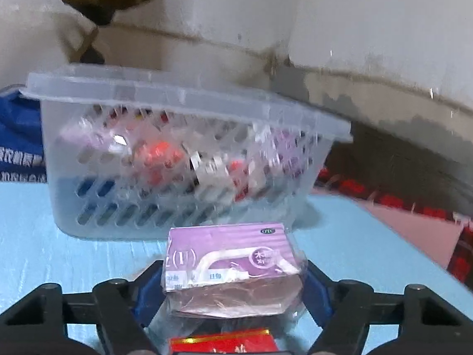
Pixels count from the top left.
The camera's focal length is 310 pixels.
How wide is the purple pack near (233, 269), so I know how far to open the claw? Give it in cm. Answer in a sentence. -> The purple pack near (233, 269) has a width of 6.3 centimetres.
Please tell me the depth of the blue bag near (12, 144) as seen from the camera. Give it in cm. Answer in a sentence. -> The distance from the camera to the blue bag near (12, 144) is 59.0 centimetres.
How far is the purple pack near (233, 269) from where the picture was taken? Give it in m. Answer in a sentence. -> The camera is separated from the purple pack near (233, 269) by 0.135 metres.
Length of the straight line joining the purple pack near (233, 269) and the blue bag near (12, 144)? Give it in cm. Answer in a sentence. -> From the purple pack near (233, 269) to the blue bag near (12, 144) it is 70.7 centimetres.
